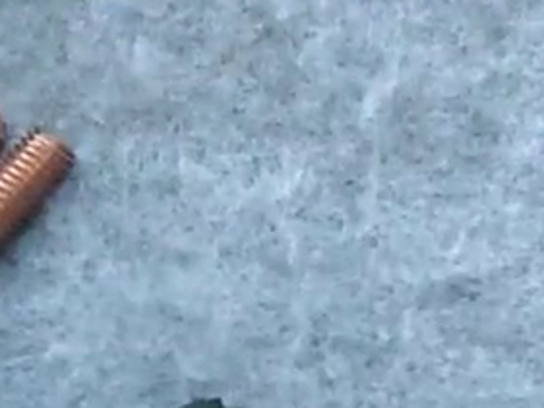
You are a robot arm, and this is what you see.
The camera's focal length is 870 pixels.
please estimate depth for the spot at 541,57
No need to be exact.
0.14 meters

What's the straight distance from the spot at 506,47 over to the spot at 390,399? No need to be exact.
0.06 meters

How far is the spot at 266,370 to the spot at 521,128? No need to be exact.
0.06 meters

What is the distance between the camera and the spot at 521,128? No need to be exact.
0.14 meters

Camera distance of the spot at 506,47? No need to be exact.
0.14 meters

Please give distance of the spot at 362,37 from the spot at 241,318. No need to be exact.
0.05 meters

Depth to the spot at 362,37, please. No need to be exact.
0.15 meters

